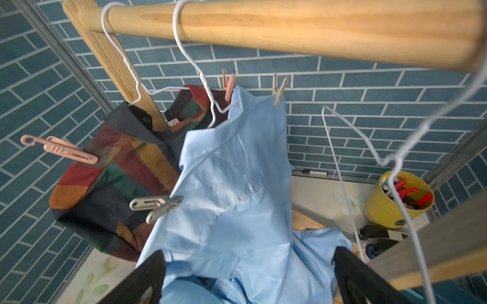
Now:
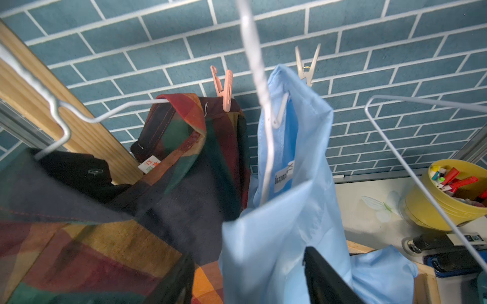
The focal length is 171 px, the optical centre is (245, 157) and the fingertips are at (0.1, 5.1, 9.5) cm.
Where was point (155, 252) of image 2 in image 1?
[168, 174]
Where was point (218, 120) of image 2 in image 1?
[219, 105]
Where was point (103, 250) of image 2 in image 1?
[144, 160]
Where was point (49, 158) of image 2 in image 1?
[132, 107]
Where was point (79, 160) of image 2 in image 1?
[141, 112]
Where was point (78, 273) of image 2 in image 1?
[132, 166]
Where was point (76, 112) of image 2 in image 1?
[145, 88]
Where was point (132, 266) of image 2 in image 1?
[156, 175]
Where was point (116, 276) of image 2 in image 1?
[148, 176]
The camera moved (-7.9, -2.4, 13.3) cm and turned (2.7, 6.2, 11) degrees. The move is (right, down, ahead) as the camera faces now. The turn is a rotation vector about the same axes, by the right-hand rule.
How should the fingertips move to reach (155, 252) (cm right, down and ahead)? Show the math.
Same point in image 1: (168, 174)
Lens distortion: small, but non-square pixels can throw off triangulation
Estimated depth ~ 20.1 cm
Right of the camera ~ -10.7 cm
Down from the camera ~ 10.5 cm
Offset = (right, down, depth) - fingertips = (-10.7, 10.5, 20.1) - (0.1, 5.1, 9.5) = (-10.8, 5.4, 10.6) cm
If I closed now, would that point be between the fingertips? no
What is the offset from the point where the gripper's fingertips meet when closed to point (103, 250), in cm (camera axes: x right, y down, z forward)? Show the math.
Same point in image 1: (144, 160)
Lens distortion: small, but non-square pixels can throw off triangulation
Estimated depth ~ 15.6 cm
Right of the camera ~ -13.0 cm
Down from the camera ~ 7.9 cm
Offset = (right, down, depth) - fingertips = (-13.0, 7.9, 15.6) - (0.1, 5.1, 9.5) = (-13.1, 2.8, 6.1) cm
If I closed now, would that point be between the fingertips? no
